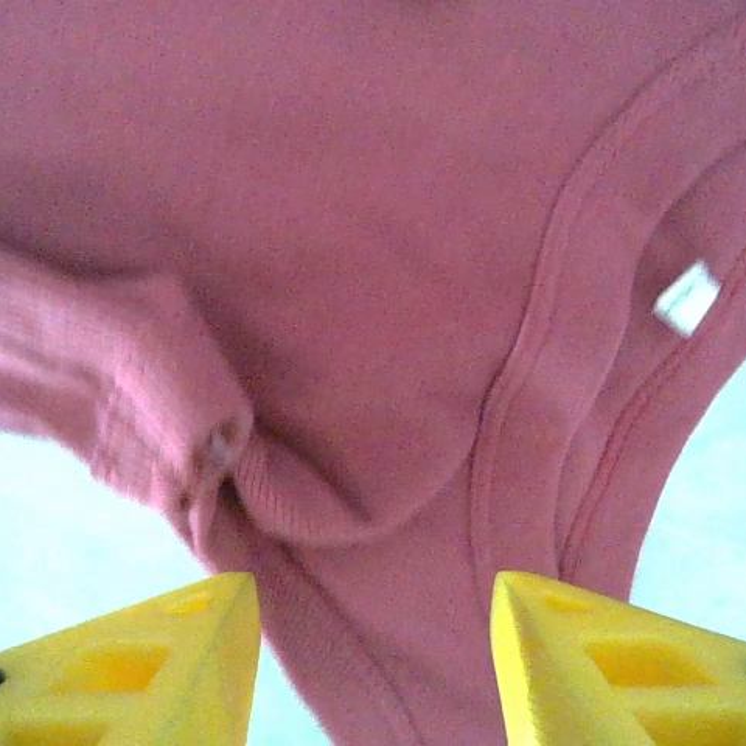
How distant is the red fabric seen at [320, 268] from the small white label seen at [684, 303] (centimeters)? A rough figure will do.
8 centimetres
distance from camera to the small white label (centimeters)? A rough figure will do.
13 centimetres
